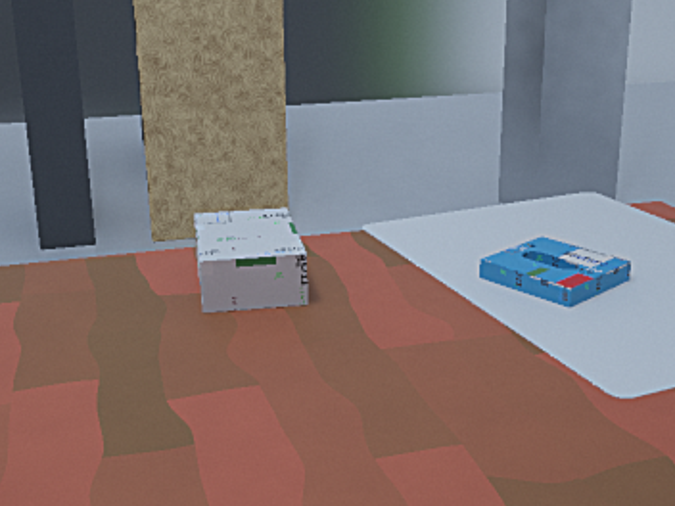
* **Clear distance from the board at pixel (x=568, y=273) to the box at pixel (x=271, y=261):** 13.0 cm
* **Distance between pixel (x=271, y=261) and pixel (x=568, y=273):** 20.7 cm
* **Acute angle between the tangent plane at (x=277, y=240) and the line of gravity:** 90 degrees
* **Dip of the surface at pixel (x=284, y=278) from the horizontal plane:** 90 degrees
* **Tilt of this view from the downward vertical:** 70 degrees
